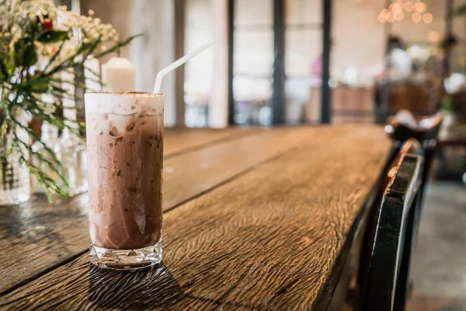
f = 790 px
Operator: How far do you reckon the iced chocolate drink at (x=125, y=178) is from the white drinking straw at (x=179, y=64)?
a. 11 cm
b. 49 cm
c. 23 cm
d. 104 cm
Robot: a
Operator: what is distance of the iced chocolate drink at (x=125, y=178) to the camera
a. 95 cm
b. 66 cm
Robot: b
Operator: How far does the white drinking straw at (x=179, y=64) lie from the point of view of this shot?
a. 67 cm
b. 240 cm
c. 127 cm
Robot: a
